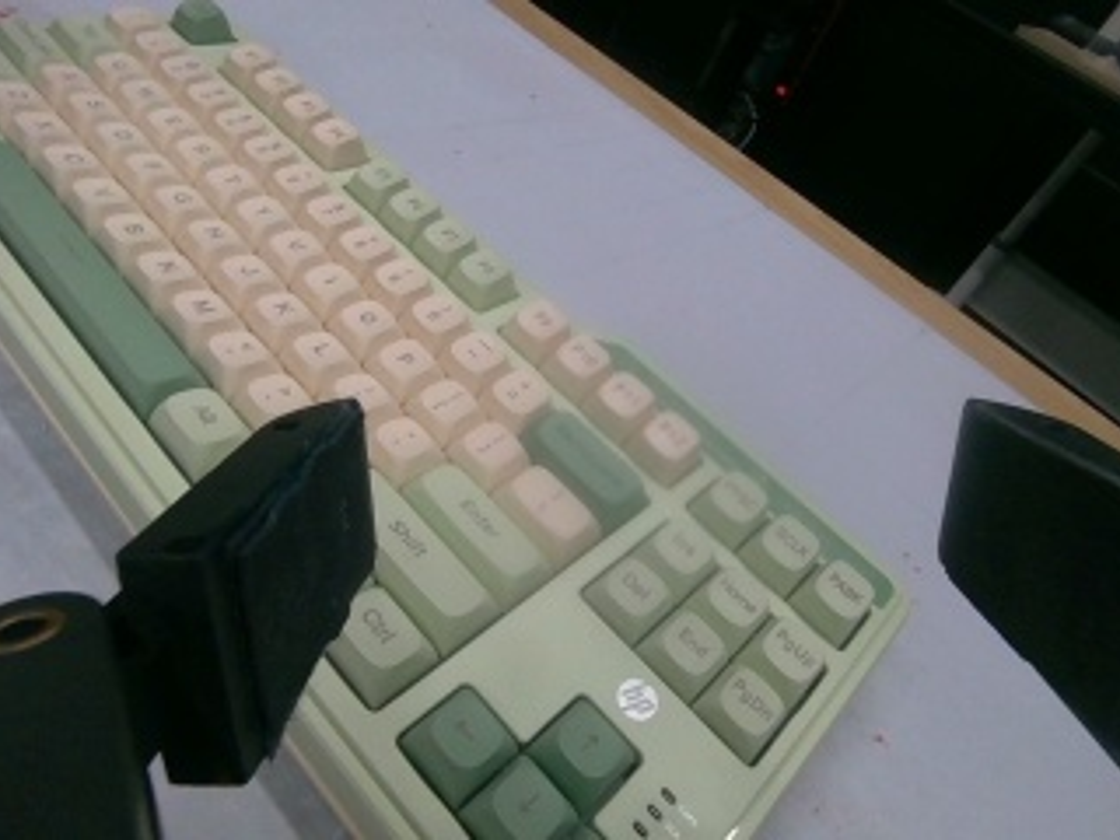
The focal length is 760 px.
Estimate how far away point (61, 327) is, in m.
0.20
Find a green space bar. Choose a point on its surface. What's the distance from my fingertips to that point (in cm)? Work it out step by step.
Where the fingertips would meet: pixel (657, 464), depth: about 11.2 cm
Green space bar: pixel (117, 327), depth: about 19.6 cm
Ahead = object depth - fingertip depth = 19.6 - 11.2 = 8.4 cm
Right of the fingertips: about -13.3 cm
Down from the fingertips: about -3.0 cm
Total distance = sqrt(ahead^2 + right^2 + down^2) = sqrt(8.4^2 + (-13.3)^2 + (-3.0)^2) = 16.0 cm
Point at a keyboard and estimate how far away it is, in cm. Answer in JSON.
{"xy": [610, 642], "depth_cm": 18.6}
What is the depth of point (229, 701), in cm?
6.6
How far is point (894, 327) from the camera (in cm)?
41.4
